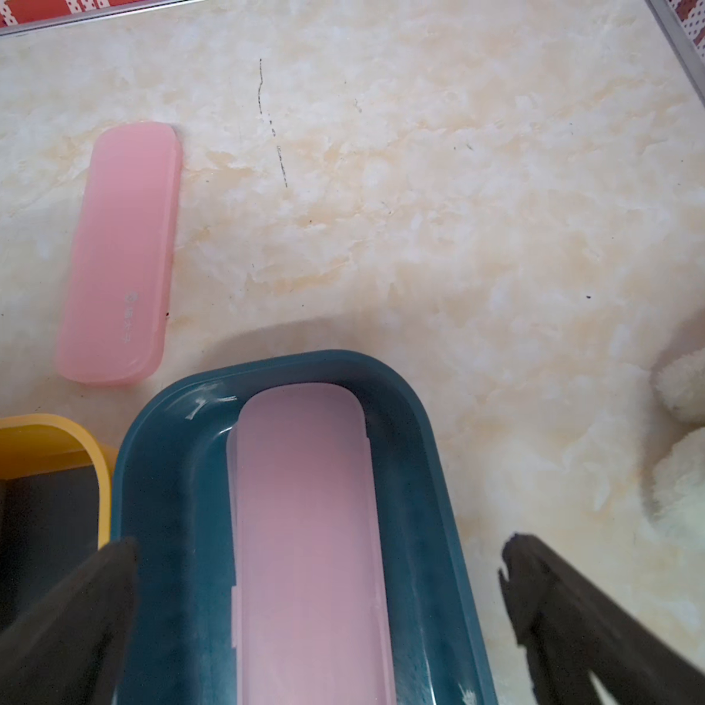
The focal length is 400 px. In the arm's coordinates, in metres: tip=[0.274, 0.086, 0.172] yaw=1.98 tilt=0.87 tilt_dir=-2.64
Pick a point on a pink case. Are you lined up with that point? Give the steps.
Pink case: at (304, 519)
Going straight down, the gripper lands at: (349, 549)
Offset right in the image ≈ -0.024 m
Offset up in the image ≈ 0.013 m
Image right, in the arm's axes = (cos(yaw), sin(yaw)) = (cos(1.98), sin(1.98)) = (-0.398, 0.917)
Image up, in the arm's axes = (-sin(yaw), cos(yaw)) = (-0.917, -0.398)
Move = offset right * image right + offset up * image up = -0.024 * (-0.398, 0.917) + 0.013 * (-0.917, -0.398) = (-0.002, -0.027) m
Goal = tip + move = (0.274, 0.086) + (-0.002, -0.027) = (0.272, 0.059) m
Distance to move = sqrt((-0.002)^2 + (-0.027)^2) = 0.027 m
Lined up (within 0.02 m)? 0.027 >= 0.02, so no
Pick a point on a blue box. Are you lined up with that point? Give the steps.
Blue box: at (426, 442)
Going straight down, the gripper lands at: (349, 549)
Offset right in the image ≈ 0.042 m
Offset up in the image ≈ 0.048 m
Image right, in the arm's axes = (cos(yaw), sin(yaw)) = (cos(1.98), sin(1.98)) = (-0.398, 0.917)
Image up, in the arm's axes = (-sin(yaw), cos(yaw)) = (-0.917, -0.398)
Move = offset right * image right + offset up * image up = 0.042 * (-0.398, 0.917) + 0.048 * (-0.917, -0.398) = (-0.061, 0.019) m
Goal = tip + move = (0.274, 0.086) + (-0.061, 0.019) = (0.213, 0.105) m
Distance to move = sqrt((-0.061)^2 + 0.019^2) = 0.064 m
Lined up (within 0.02 m)? 0.064 >= 0.02, so no
